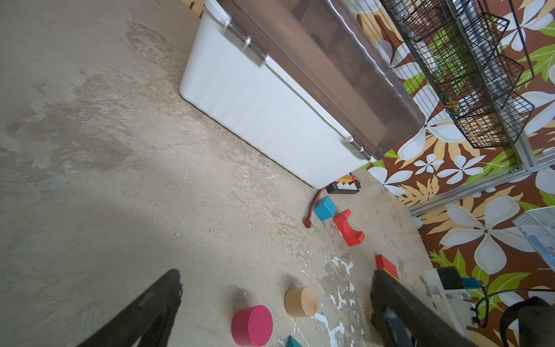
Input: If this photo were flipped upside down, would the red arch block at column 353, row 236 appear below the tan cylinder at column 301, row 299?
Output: yes
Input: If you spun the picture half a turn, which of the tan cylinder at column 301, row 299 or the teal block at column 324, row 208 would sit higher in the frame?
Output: the tan cylinder
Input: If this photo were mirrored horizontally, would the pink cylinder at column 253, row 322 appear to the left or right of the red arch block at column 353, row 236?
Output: right
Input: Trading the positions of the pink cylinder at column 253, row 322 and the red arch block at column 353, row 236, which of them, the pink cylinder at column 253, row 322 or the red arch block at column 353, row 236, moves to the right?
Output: the pink cylinder
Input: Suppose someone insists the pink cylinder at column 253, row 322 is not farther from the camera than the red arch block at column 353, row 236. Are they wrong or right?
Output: right
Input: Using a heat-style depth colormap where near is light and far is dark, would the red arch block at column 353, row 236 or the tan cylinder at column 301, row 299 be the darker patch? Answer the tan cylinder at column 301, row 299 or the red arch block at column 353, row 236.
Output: the red arch block
